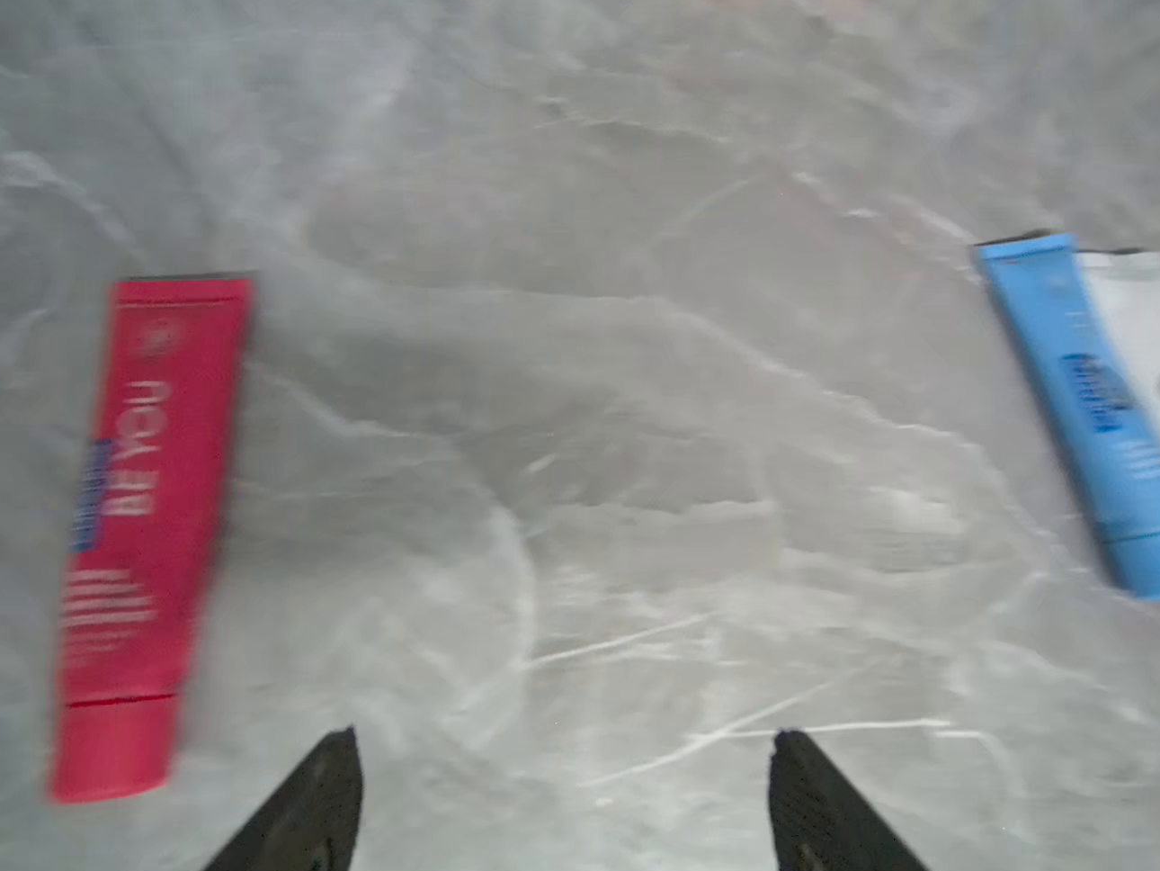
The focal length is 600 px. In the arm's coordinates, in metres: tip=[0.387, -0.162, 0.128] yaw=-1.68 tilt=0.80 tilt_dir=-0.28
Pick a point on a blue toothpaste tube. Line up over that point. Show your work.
Blue toothpaste tube: at (1158, 545)
Going straight down, the gripper lands at: (524, 693)
Offset right in the picture ≈ 0.236 m
Offset up in the picture ≈ 0.045 m
Picture right, in the arm's axes = (cos(yaw), sin(yaw)) = (cos(-1.68), sin(-1.68)) = (-0.109, -0.994)
Picture up, in the arm's axes = (-sin(yaw), cos(yaw)) = (0.994, -0.109)
Move = offset right × picture right + offset up × picture up = 0.236 × (-0.109, -0.994) + 0.045 × (0.994, -0.109) = (0.019, -0.239) m
Goal = tip + move = (0.387, -0.162) + (0.019, -0.239) = (0.406, -0.401) m
Length of the move = √(0.019² + (-0.239)²) = 0.240 m
Lined up before the move (within 0.02 m)? 0.240 ≥ 0.02, so no
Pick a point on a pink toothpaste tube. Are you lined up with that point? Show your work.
Pink toothpaste tube: at (164, 410)
Going straight down, the gripper lands at: (524, 693)
Offset right in the picture ≈ -0.116 m
Offset up in the picture ≈ 0.081 m
Picture right, in the arm's axes = (cos(yaw), sin(yaw)) = (cos(-1.68), sin(-1.68)) = (-0.109, -0.994)
Picture up, in the arm's axes = (-sin(yaw), cos(yaw)) = (0.994, -0.109)
Move = offset right × picture right + offset up × picture up = -0.116 × (-0.109, -0.994) + 0.081 × (0.994, -0.109) = (0.093, 0.106) m
Goal = tip + move = (0.387, -0.162) + (0.093, 0.106) = (0.480, -0.056) m
Length of the move = √(0.093² + 0.106²) = 0.141 m
Lined up (within 0.02 m)? 0.141 ≥ 0.02, so no
